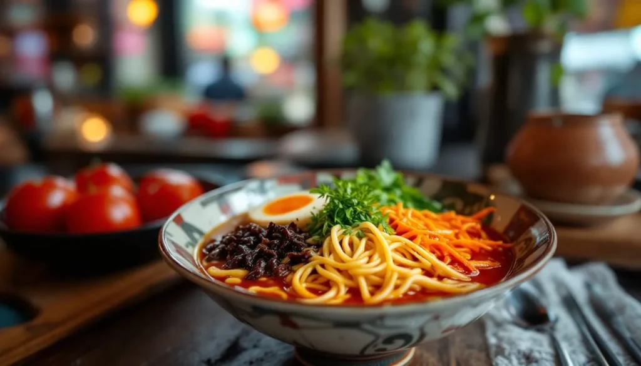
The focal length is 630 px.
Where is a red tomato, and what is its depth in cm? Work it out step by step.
Location: (104, 211)
Edge pixels: (67, 218), (137, 206)
Apparent span = √((137 − 67)² + (218 − 206)²) = 71 px
Physical span ≈ 4.8 cm
Depth = focal length × physical span ÷ apparent span = 630 × 4.8 ÷ 71 = 42.6 cm
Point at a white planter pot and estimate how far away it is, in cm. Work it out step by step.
Location: (397, 128)
Edge pixels: (347, 123), (439, 133)
Apparent span = √((439 − 347)² + (133 − 123)²) = 93 px
Physical span ≈ 10.5 cm
Depth = focal length × physical span ÷ apparent span = 630 × 10.5 ÷ 93 = 71.1 cm
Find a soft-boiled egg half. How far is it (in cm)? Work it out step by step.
Location: (288, 209)
Edge pixels: (249, 218), (324, 203)
Apparent span = √((324 − 249)² + (218 − 203)²) = 76 px
Physical span ≈ 4.9 cm
Depth = focal length × physical span ÷ apparent span = 630 × 4.9 ÷ 76 = 40.6 cm
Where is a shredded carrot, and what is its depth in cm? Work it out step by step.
Location: (447, 235)
Edge pixels: (380, 208), (508, 245)
Apparent span = √((508 − 380)² + (245 − 208)²) = 133 px
Physical span ≈ 7.8 cm
Depth = focal length × physical span ÷ apparent span = 630 × 7.8 ÷ 133 = 36.9 cm
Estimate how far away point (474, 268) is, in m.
0.34
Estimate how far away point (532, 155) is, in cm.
49.5
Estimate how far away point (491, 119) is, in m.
0.71
